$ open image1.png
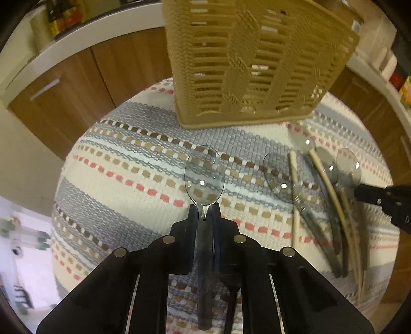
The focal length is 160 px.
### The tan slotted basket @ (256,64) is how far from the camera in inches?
3.8 inches.

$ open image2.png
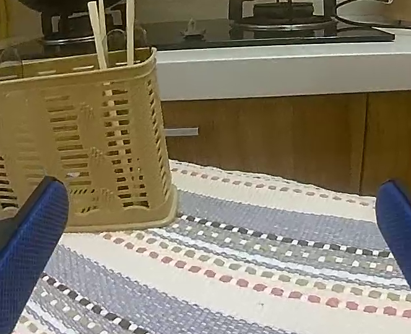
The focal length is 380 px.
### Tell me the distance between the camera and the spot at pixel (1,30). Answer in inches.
38.9 inches.

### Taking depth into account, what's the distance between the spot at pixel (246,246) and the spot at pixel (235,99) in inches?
9.1 inches.

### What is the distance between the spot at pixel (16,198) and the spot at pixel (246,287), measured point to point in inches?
8.8 inches.

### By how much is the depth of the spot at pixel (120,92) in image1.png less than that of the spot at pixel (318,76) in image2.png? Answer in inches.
5.4 inches.

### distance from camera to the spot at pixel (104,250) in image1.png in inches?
4.5 inches.

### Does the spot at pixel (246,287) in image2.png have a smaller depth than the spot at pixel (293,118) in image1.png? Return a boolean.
False

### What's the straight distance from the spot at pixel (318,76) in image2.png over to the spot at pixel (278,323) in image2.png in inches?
12.6 inches.

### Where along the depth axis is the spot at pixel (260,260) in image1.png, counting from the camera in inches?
2.4 inches.

